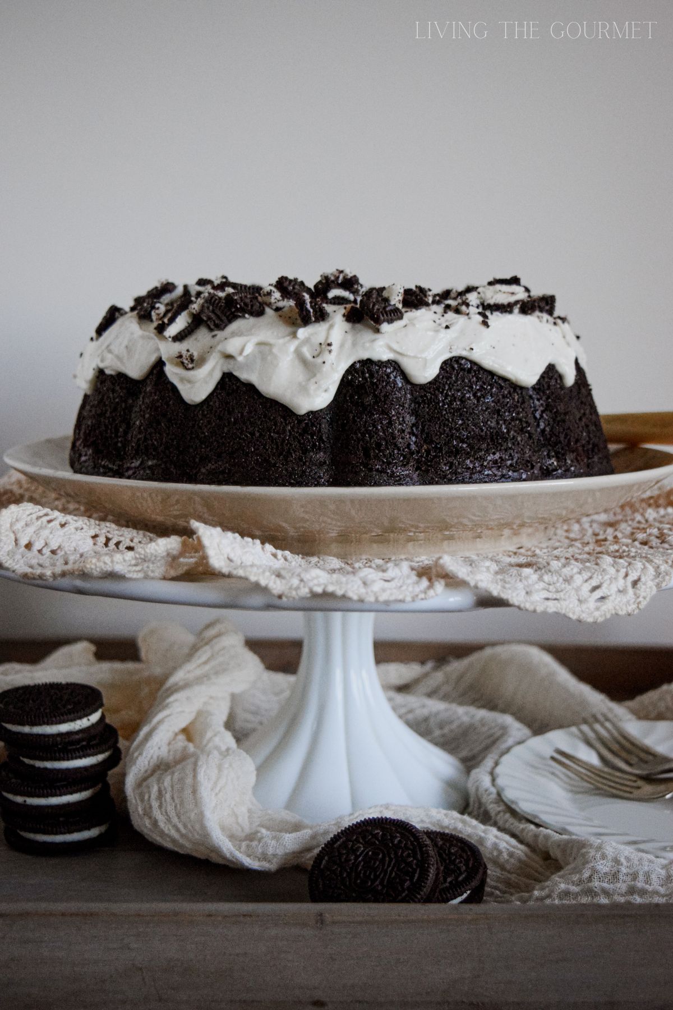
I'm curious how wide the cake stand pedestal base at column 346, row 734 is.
0.096 m.
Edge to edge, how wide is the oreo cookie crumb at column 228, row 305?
0.017 m.
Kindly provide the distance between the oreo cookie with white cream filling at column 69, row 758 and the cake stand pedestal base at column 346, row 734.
0.131 m.
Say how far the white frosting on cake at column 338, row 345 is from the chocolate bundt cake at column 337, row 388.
0.019 m.
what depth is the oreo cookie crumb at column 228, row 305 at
0.617 m.
